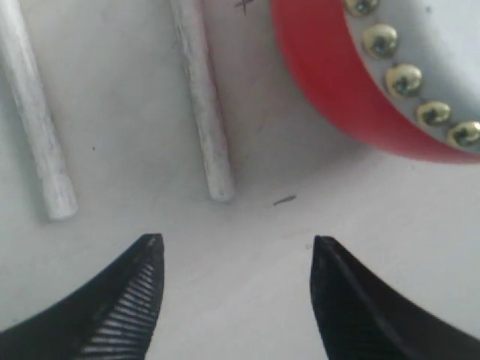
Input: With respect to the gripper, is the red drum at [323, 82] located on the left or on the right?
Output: right
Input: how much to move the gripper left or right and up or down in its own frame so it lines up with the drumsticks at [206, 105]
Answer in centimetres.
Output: left 1.8, up 3.3
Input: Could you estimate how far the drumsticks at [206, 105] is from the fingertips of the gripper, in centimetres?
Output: 9.7
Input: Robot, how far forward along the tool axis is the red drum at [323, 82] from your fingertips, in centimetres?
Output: 3.4
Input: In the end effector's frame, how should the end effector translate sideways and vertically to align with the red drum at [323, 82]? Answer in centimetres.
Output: right 2.9, up 5.2
